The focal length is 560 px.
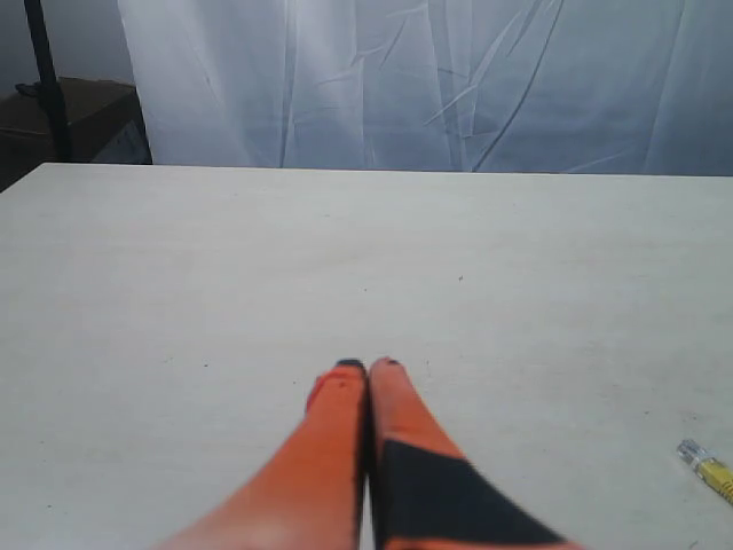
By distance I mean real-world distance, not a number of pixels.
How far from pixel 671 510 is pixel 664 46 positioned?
2.084ft

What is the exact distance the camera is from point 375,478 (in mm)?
98

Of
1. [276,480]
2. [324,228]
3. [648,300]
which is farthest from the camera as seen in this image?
[324,228]

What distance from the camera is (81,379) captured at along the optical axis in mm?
385

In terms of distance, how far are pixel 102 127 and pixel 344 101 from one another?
0.394 meters

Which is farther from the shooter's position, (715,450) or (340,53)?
(340,53)

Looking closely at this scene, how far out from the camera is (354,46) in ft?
2.484

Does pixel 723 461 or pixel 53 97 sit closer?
pixel 723 461

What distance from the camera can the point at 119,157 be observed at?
3.069ft

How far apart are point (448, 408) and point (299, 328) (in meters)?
0.132

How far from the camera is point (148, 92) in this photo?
785 mm

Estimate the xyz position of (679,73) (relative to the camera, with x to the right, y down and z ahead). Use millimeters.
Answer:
(418, -234, 758)

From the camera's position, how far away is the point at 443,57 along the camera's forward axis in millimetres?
763

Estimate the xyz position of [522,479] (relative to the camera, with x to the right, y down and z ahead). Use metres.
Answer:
(0.089, 0.130, 0.322)

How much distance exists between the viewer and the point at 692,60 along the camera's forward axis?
747 mm

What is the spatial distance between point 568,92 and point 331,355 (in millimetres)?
560

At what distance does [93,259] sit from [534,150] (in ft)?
1.973

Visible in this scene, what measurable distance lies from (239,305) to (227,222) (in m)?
0.146

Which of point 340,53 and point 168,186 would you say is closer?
point 168,186

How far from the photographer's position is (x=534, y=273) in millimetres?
505

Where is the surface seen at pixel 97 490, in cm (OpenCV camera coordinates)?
(-14.7, 13.3, 31.4)

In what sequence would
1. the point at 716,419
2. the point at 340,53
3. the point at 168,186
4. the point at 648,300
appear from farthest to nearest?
the point at 340,53 > the point at 168,186 > the point at 648,300 > the point at 716,419

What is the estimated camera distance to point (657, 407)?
371 mm
